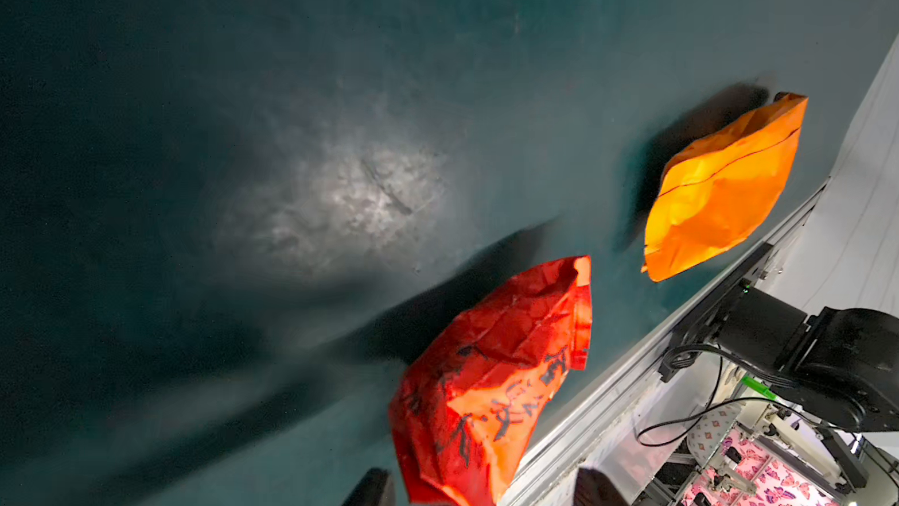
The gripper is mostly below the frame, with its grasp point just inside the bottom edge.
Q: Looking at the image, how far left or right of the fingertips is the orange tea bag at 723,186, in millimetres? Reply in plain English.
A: The left/right displacement of the orange tea bag at 723,186 relative to the tool tip is 111 millimetres to the right.
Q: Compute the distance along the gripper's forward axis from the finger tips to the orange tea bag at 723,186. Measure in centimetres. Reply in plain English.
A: The forward offset of the orange tea bag at 723,186 from the gripper's fingertips along the gripper's pointing direction is 11.8 centimetres.
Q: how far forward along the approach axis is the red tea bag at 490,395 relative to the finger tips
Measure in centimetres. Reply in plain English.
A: Along the gripper's pointing direction, the red tea bag at 490,395 lies ahead of the fingertips by 1.5 centimetres.
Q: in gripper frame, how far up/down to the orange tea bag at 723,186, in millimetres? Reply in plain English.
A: The up/down move of the end effector in its own frame that lines it up with the orange tea bag at 723,186 is 42 millimetres up.
